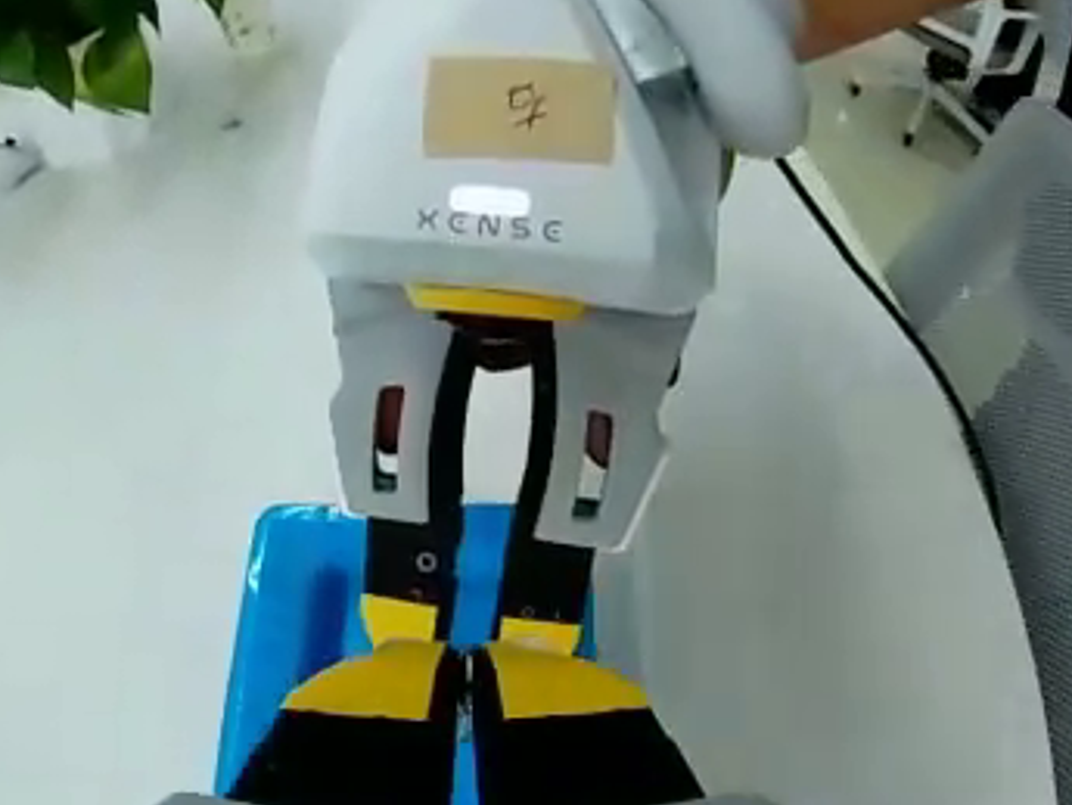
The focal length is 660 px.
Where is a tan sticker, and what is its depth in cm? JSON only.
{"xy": [492, 104], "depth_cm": 8.5}
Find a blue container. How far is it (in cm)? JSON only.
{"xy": [306, 561], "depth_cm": 25.0}
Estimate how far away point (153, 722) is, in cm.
22.5
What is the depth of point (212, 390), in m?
0.344
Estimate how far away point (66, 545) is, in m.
0.283
